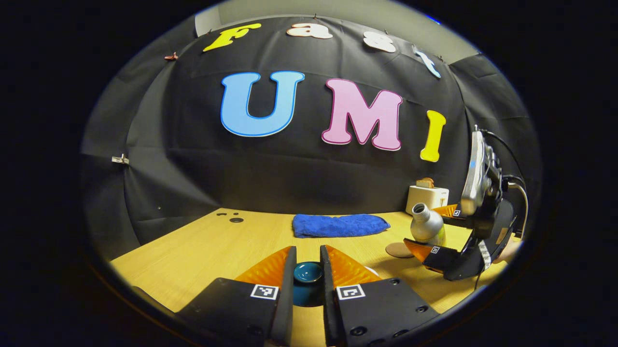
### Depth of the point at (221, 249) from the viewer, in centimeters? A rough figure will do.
29 centimeters.

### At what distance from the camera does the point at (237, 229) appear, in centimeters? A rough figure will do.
43 centimeters.

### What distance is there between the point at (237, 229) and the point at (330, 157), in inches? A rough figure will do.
17 inches.

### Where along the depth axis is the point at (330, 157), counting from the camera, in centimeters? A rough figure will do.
58 centimeters.

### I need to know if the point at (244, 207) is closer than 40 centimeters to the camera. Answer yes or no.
No.

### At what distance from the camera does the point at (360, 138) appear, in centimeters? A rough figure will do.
57 centimeters.

